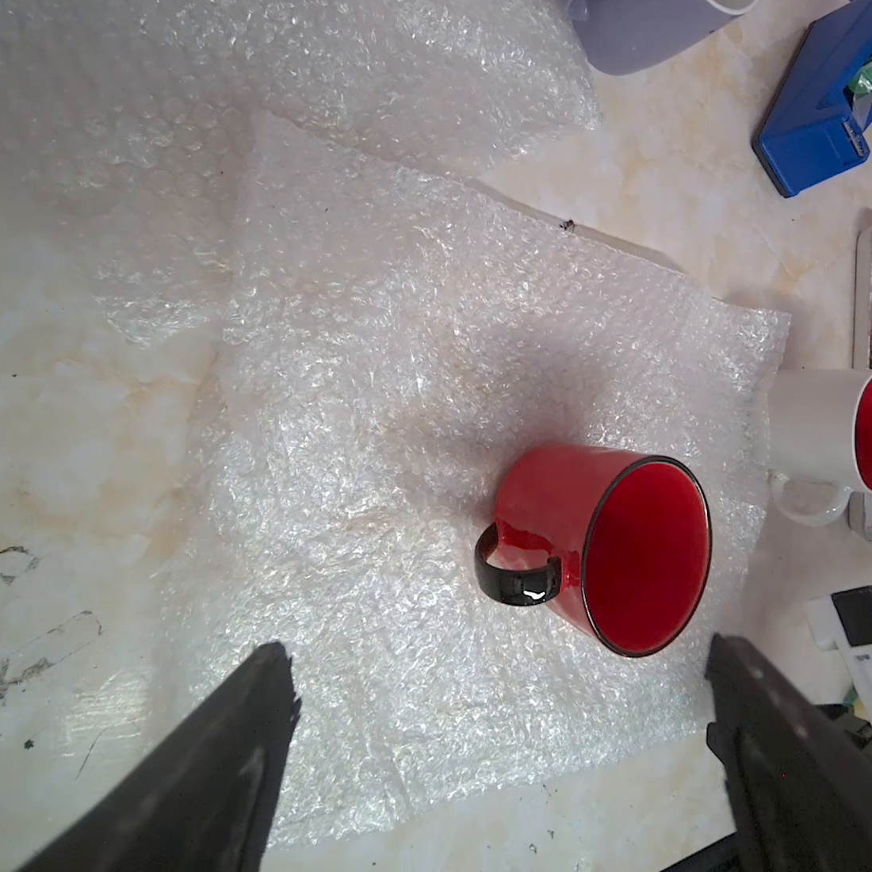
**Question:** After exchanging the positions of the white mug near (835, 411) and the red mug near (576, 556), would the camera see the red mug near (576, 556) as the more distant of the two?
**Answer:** yes

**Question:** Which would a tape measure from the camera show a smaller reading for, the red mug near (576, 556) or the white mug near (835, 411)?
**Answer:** the red mug

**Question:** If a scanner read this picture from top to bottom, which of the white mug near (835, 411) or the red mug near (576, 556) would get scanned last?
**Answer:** the red mug

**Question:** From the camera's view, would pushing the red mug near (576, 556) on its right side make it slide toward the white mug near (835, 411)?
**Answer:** no

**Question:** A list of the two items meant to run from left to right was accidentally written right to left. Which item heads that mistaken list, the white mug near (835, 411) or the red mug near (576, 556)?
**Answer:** the white mug

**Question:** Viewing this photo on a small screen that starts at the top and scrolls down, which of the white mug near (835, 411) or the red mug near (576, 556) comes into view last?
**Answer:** the red mug

